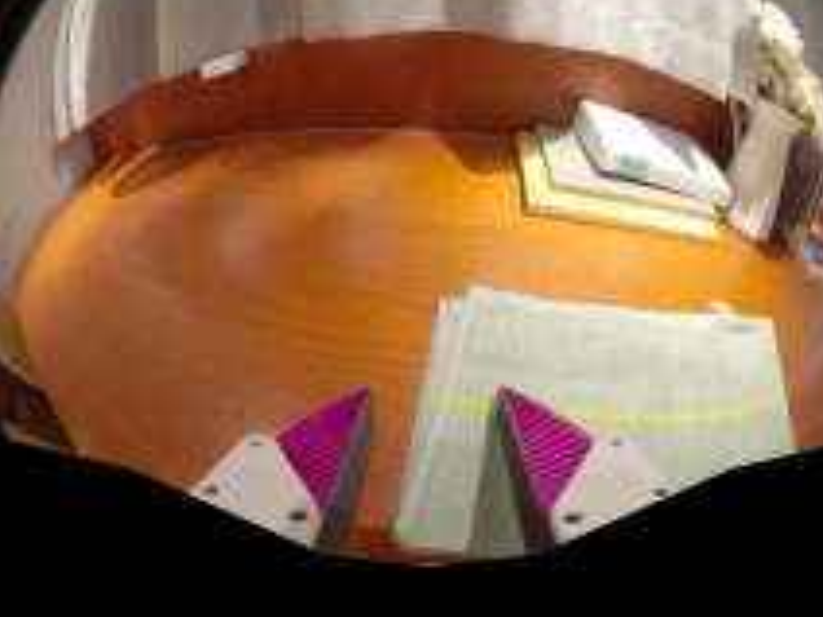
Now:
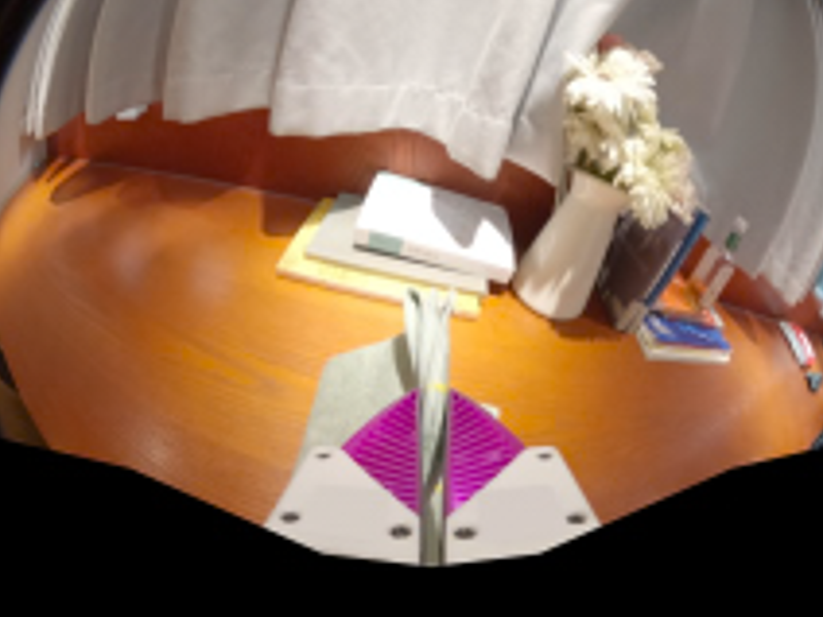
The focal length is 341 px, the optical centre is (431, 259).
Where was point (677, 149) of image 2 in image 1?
[820, 88]
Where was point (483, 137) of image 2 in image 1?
[714, 61]
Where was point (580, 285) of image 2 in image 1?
[772, 207]
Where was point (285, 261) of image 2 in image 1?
[533, 195]
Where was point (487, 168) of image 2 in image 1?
[721, 91]
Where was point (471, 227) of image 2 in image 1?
[686, 152]
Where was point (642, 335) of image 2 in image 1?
[804, 255]
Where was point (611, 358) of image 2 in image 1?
[795, 276]
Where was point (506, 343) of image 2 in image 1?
[743, 264]
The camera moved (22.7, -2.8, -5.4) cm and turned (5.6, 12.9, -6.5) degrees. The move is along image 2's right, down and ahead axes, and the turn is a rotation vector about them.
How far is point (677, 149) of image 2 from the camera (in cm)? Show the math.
Match in image 1: (820, 88)
Lens distortion: too large to triangulate
Estimated depth ≈ 30.7 cm
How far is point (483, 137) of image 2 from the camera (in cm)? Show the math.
Match in image 1: (714, 61)
Lens distortion: too large to triangulate
Estimated depth ≈ 36.5 cm
